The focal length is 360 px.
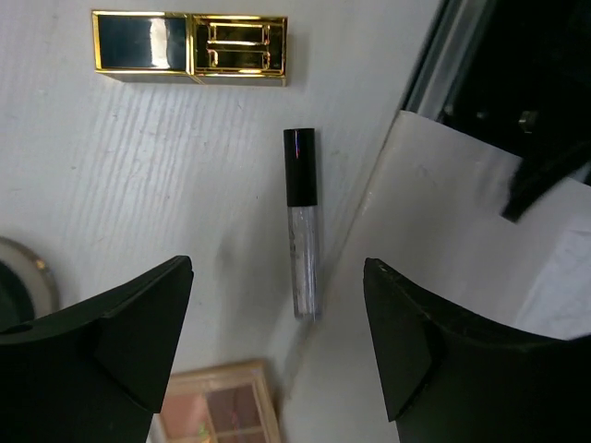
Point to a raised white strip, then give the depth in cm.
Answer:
(442,213), 16.9 cm

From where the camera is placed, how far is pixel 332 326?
7.15 inches

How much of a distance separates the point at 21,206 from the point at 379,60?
17.7 centimetres

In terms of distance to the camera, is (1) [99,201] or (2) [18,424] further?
(1) [99,201]

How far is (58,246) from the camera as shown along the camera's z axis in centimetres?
17.4

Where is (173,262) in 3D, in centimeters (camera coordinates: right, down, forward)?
(-4.3, 1.4, 13.6)

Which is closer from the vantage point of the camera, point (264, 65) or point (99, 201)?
point (264, 65)

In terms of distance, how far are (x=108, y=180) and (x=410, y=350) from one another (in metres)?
0.15

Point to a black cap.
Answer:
(300, 168)

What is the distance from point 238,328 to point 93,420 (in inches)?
4.21

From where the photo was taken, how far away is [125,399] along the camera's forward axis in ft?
0.30

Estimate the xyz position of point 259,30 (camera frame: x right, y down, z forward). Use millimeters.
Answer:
(-11, -73, 136)

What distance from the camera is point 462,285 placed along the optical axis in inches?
6.97

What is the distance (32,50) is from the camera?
0.15m

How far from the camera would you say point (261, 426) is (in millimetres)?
186

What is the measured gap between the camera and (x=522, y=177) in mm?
155

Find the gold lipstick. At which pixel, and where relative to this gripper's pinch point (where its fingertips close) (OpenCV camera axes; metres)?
(188,57), offset (-0.032, -0.080, -0.013)

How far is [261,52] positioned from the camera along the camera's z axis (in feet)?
0.45

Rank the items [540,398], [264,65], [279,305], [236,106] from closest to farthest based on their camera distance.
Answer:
[540,398]
[264,65]
[236,106]
[279,305]

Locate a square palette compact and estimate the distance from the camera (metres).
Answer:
[222,401], 0.184 metres

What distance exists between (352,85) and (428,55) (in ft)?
0.12
